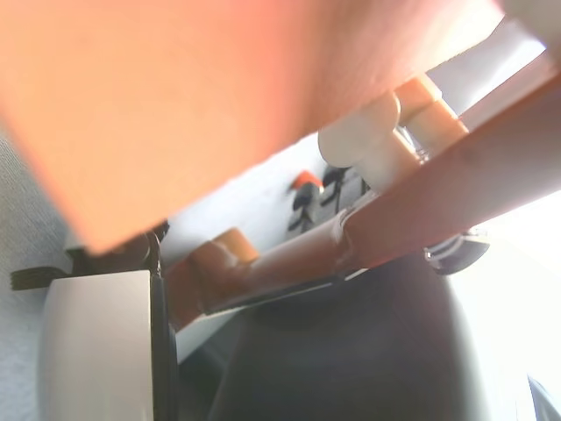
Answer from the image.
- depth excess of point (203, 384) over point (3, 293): 49.9 cm
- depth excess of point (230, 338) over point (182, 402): 9.6 cm
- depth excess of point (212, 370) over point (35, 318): 48.7 cm
